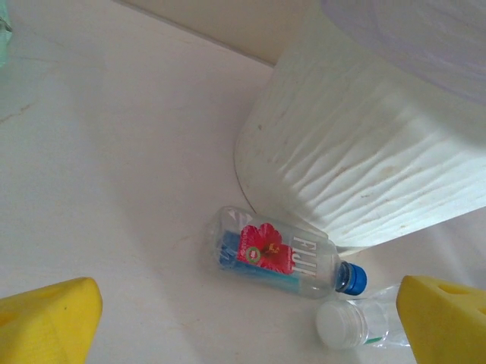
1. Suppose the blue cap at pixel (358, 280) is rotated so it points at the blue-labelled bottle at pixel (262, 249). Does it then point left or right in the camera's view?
left
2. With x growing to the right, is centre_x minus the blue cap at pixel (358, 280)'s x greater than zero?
no
